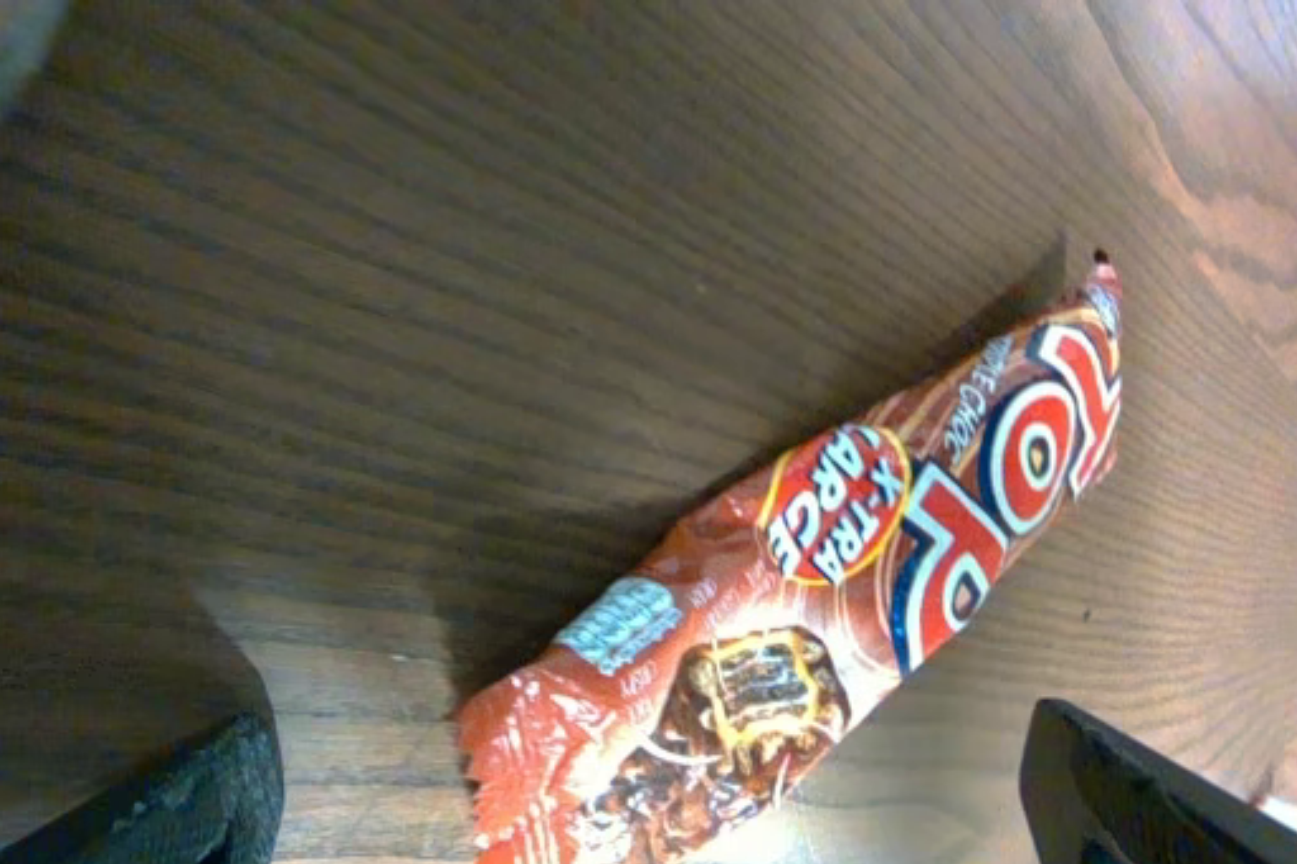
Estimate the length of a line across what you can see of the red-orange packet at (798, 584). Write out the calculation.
Physical size ~ 4.2 cm
Edge pixels: (723, 495), (889, 690)
Apparent size = sqrt((889 - 723)**2 + (690 - 495)**2) = 256 px
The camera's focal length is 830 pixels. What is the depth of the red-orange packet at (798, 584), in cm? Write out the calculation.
Distance = focal length * physical size / apparent size = 830 * 4.2 / 256 = 13.6 cm
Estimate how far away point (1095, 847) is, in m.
0.081
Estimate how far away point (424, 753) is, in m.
0.112
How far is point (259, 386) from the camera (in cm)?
9.0
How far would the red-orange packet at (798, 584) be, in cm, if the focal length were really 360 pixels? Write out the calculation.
Distance = focal length * physical size / apparent size = 360 * 4.2 / 256 = 5.9 cm
